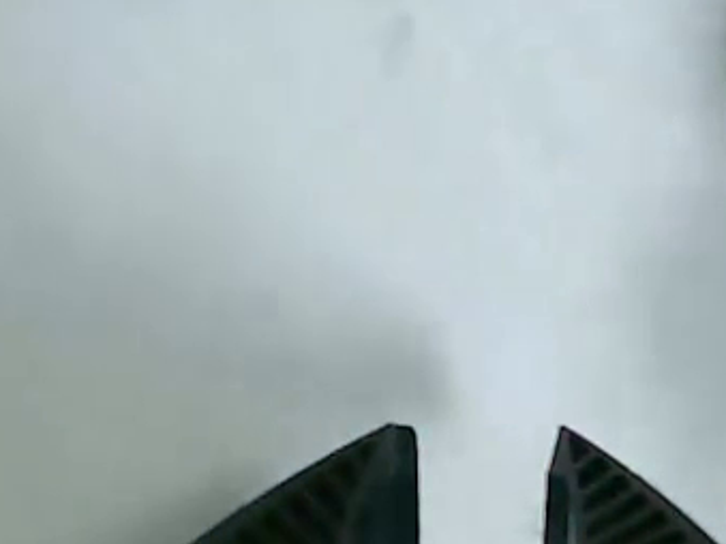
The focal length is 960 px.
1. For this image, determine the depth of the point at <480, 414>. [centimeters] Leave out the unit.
14.3
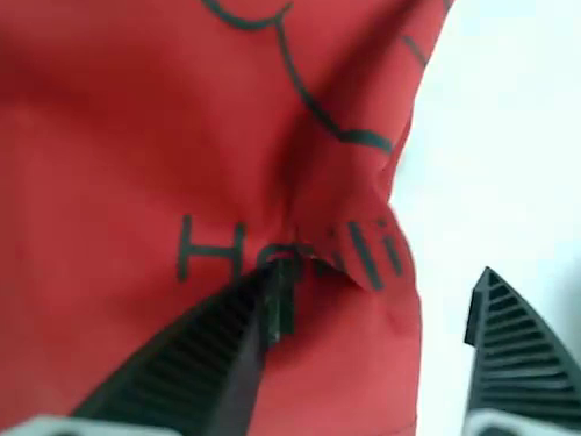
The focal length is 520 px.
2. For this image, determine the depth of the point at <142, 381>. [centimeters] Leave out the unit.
9.0
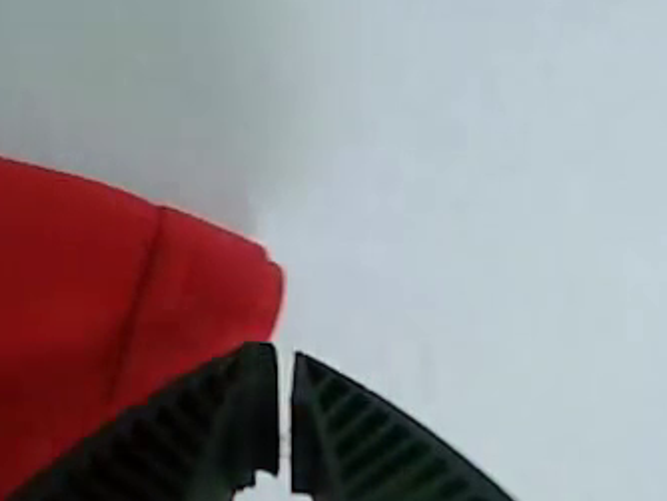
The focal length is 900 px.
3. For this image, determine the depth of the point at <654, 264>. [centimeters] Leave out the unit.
16.8
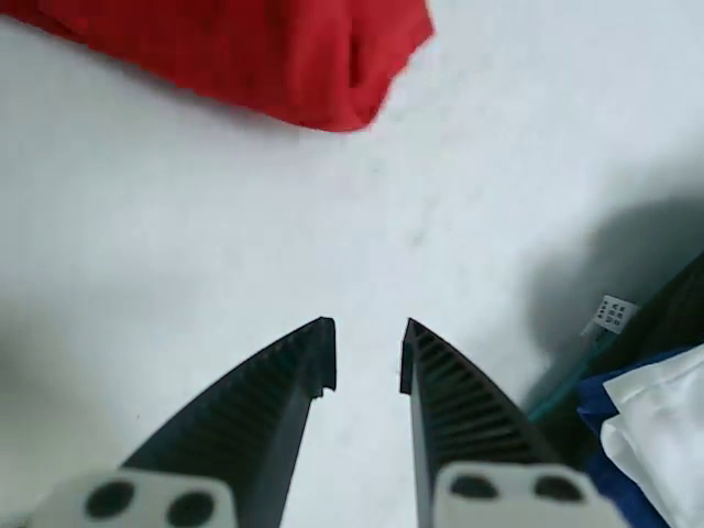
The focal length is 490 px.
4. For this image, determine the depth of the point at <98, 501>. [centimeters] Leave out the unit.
6.9
